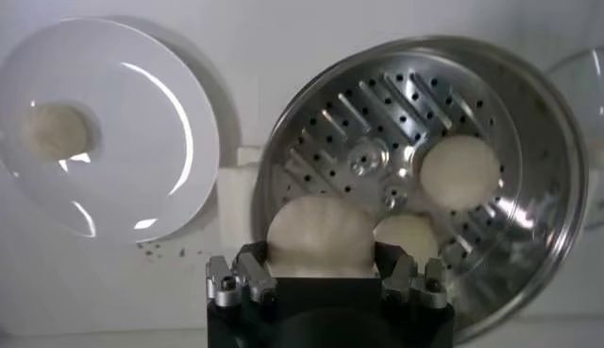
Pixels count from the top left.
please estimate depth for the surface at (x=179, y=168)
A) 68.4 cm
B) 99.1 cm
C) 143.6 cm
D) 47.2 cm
D)
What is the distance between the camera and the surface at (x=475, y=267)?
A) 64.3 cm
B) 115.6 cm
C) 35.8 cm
C)
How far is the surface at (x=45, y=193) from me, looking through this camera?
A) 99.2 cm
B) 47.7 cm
B)
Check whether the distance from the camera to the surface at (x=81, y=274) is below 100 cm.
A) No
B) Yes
B)
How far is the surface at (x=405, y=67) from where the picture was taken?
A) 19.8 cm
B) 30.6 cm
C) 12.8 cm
B)
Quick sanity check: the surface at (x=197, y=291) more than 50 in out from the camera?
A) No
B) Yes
A)
